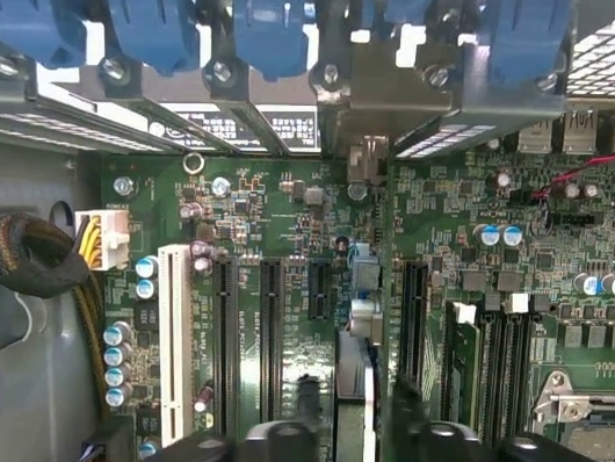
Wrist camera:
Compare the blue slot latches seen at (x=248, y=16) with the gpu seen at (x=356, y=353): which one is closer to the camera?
The blue slot latches.
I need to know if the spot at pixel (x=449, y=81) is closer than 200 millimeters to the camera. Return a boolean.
True
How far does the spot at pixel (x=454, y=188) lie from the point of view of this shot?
About 194 millimeters.
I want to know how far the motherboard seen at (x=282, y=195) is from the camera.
About 198 millimeters.
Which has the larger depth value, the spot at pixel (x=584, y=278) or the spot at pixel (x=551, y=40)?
The spot at pixel (x=584, y=278).
